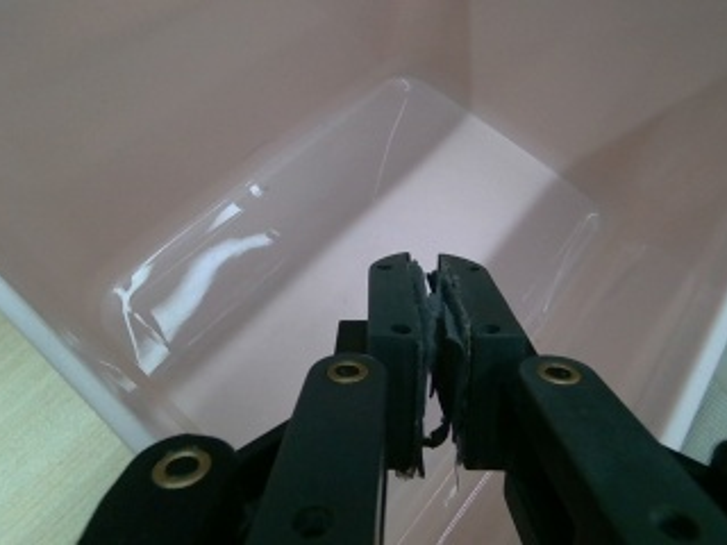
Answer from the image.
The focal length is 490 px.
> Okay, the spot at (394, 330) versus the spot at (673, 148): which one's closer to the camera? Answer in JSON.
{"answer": "spot at (394, 330)"}
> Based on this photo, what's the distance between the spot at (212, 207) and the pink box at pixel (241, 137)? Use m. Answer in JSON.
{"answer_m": 0.034}
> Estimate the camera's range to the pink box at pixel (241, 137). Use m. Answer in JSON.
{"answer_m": 0.217}
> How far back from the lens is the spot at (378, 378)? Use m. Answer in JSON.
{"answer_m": 0.072}
